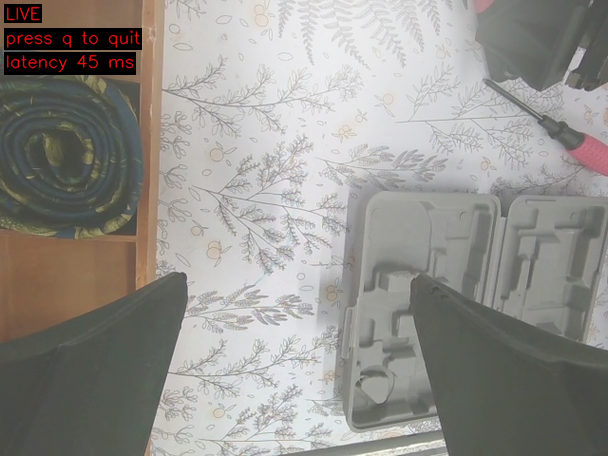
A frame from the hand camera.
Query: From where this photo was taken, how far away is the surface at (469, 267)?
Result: 0.323 metres
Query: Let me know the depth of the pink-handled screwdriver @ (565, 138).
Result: 0.316 metres
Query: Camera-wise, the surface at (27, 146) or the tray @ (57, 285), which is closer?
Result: the surface at (27, 146)
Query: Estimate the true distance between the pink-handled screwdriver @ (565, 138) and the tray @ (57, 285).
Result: 0.411 metres
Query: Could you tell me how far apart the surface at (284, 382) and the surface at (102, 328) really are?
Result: 0.241 metres
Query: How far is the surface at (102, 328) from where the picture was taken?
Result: 0.088 metres
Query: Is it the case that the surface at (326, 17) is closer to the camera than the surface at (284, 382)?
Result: yes
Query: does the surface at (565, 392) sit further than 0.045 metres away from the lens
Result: yes
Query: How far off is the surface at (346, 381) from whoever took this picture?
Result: 0.308 metres
